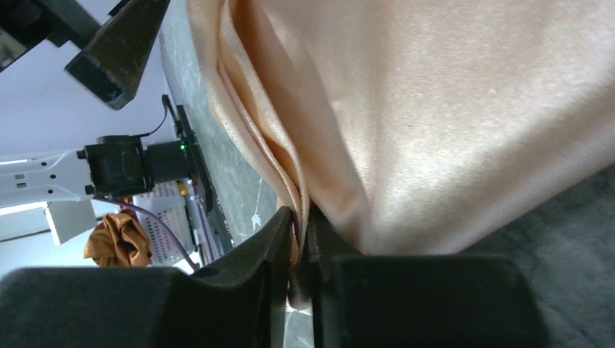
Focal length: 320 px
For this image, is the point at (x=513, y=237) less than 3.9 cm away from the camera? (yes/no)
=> no
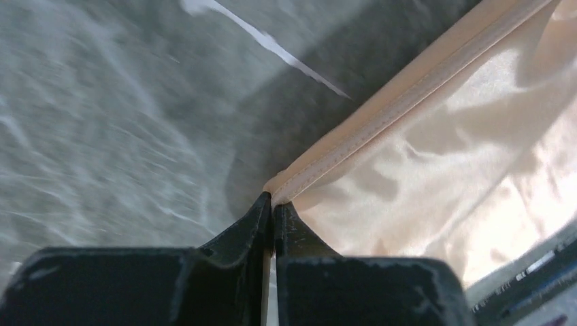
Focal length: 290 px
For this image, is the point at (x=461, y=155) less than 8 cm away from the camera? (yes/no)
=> no
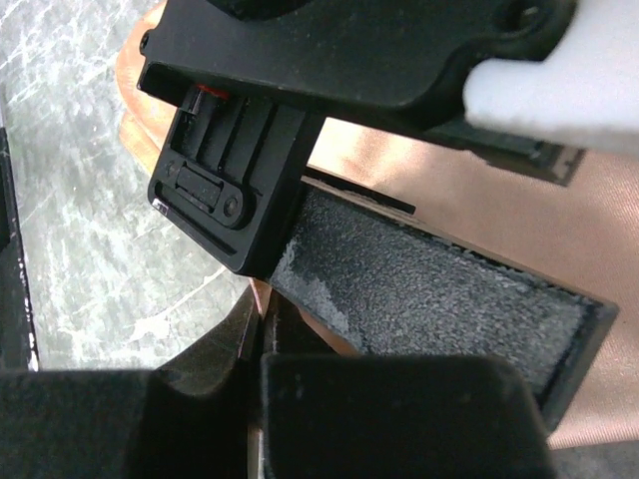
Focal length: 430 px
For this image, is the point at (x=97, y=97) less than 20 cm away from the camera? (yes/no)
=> no
